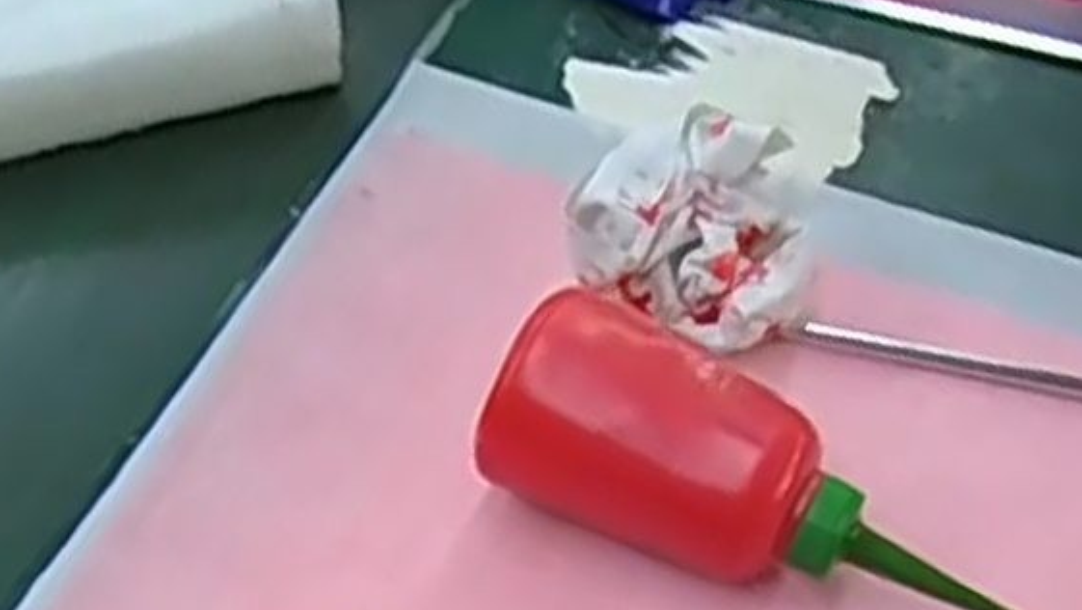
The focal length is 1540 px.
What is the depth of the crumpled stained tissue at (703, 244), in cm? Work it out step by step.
Endpoints: (706, 105), (706, 349)
True size ≈ 8.3 cm
Size in the image = 349 − 105 = 244 px
Distance = focal length × true size ÷ size in the image = 1540 × 8.3 ÷ 244 = 52.4 cm
